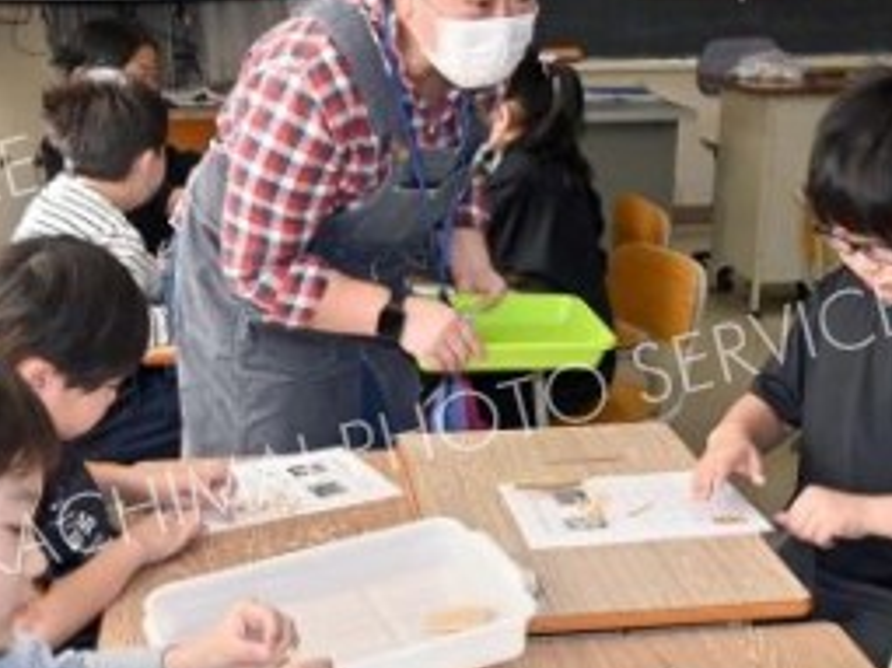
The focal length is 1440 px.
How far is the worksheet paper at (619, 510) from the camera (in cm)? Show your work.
Opposite edges: (513, 522), (753, 505)
Actual size ≈ 30.2 cm
Size in the image = √((753 − 513)² + (522 − 505)²) = 241 px
Depth = focal length × actual size ÷ size in the image = 1440 × 30.2 ÷ 241 = 180.4 cm
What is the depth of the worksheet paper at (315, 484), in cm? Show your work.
Opposite edges: (206, 519), (397, 484)
Actual size ≈ 25.2 cm
Size in the image = √((397 − 206)² + (519 − 484)²) = 194 px
Depth = focal length × actual size ÷ size in the image = 1440 × 25.2 ÷ 194 = 187.1 cm
